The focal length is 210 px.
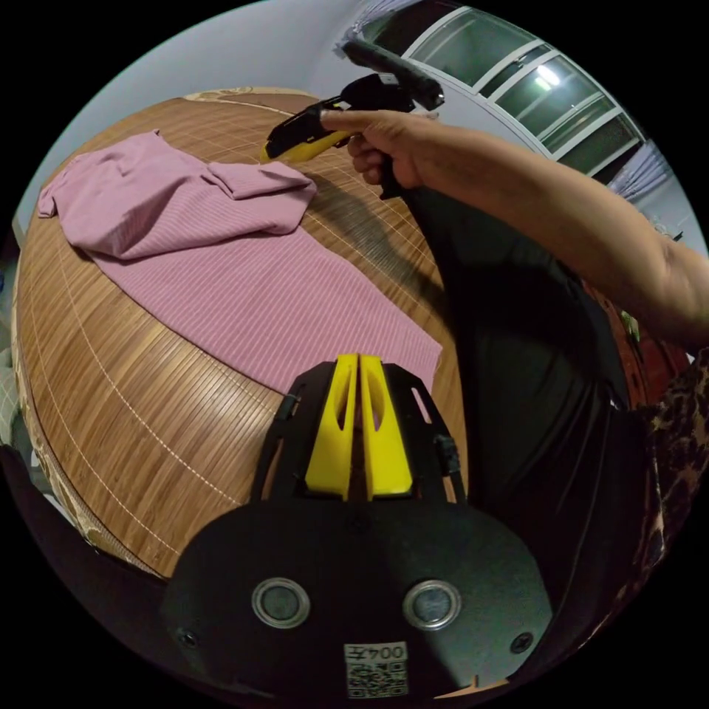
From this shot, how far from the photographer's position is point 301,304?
17.6 centimetres

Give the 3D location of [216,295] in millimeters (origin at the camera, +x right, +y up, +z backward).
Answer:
(-116, 55, -144)

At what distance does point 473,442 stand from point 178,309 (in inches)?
13.24

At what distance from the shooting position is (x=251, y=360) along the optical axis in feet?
0.483

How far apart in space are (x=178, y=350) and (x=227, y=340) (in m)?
0.042

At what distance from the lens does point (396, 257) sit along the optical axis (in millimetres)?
266

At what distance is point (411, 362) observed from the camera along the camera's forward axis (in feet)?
0.696

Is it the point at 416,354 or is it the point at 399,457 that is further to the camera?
the point at 416,354

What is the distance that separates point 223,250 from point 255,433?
0.535 ft

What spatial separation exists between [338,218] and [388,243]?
0.259 ft

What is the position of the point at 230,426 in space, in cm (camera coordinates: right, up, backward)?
(-9.1, -4.6, -13.0)

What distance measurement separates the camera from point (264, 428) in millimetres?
141

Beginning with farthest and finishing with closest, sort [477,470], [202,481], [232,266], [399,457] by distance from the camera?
[477,470] → [232,266] → [202,481] → [399,457]

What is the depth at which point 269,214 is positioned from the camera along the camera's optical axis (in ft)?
0.593

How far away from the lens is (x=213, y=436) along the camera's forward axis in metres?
0.122

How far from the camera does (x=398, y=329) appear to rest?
0.216m

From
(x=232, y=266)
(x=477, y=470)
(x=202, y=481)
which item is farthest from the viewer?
(x=477, y=470)

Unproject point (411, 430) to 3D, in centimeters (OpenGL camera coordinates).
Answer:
(2.2, -2.7, -7.9)

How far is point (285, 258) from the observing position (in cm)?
18.0

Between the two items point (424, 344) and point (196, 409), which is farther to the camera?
point (424, 344)

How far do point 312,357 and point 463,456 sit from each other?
208mm

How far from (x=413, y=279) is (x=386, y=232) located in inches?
3.52
